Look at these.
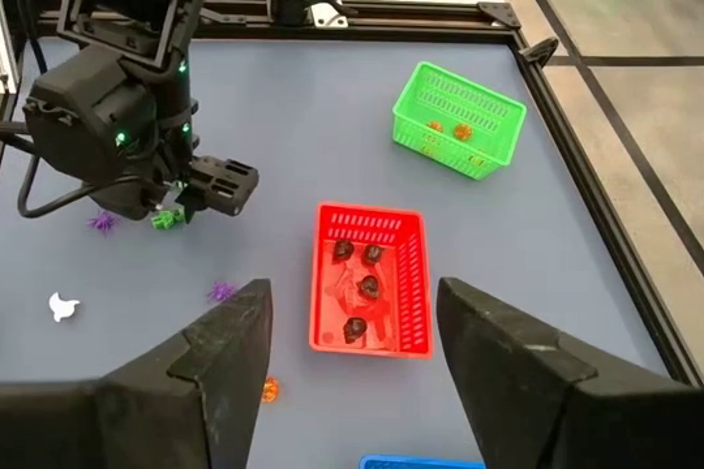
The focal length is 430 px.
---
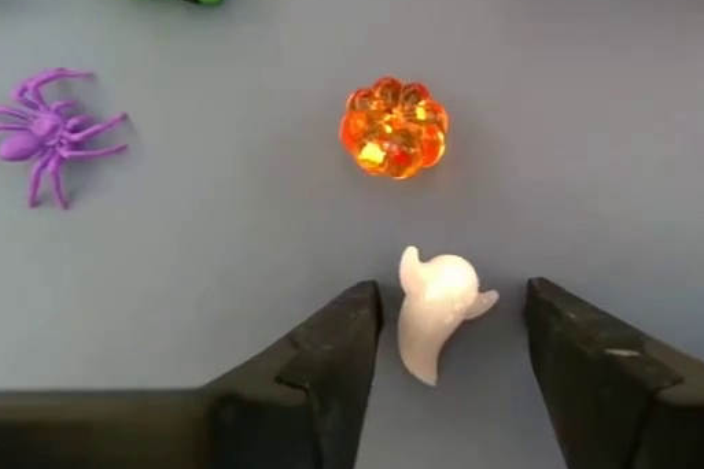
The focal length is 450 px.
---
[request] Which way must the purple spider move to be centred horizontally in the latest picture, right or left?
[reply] right
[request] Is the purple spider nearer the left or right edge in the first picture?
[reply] left
